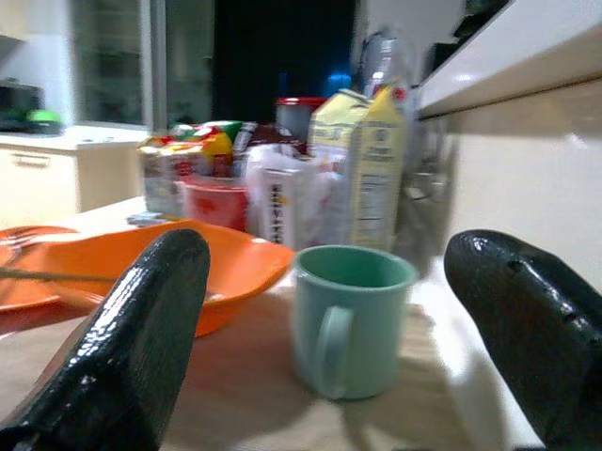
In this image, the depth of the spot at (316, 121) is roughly 0.549 meters.
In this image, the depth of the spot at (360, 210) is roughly 0.483 meters.
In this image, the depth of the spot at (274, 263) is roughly 0.336 meters.
